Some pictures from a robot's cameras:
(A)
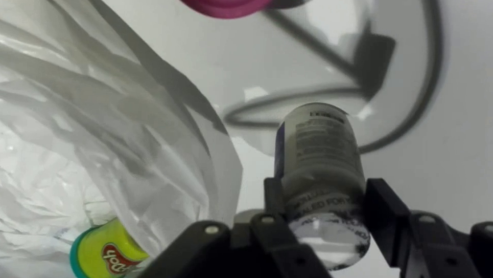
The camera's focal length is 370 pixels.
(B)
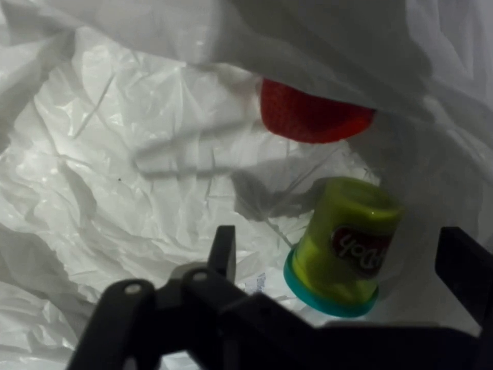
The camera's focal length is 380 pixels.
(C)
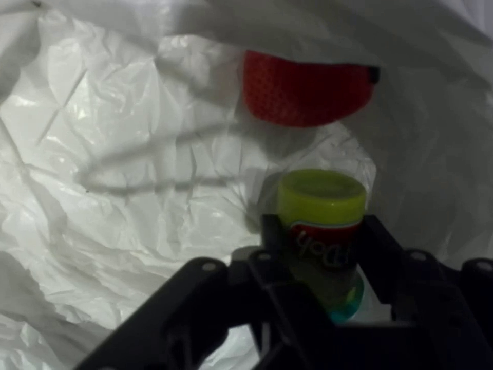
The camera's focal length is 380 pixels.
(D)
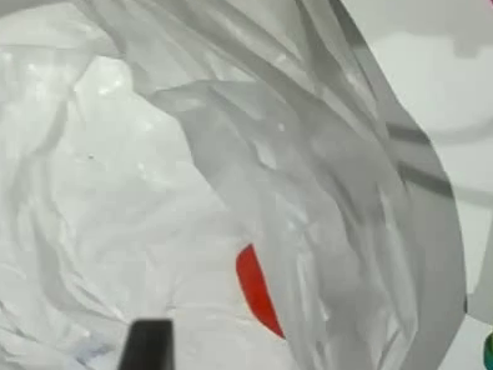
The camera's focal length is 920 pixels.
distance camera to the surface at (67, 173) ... 43.0 cm
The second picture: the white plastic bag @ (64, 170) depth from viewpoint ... 19.4 cm
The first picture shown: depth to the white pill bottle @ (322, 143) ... 17.9 cm
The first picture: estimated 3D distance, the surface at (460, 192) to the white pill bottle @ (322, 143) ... 12.0 cm
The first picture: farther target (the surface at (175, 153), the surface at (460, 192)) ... The surface at (460, 192)
